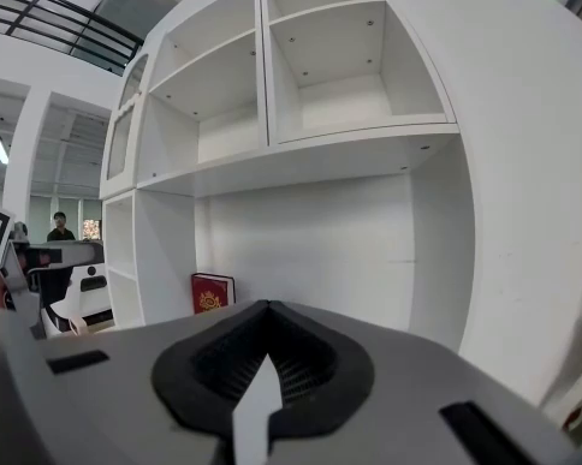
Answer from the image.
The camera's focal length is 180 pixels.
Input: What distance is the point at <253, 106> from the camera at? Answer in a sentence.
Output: Its depth is about 52.1 centimetres.
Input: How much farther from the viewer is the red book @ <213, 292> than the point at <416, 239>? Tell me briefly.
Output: By about 11.4 centimetres.
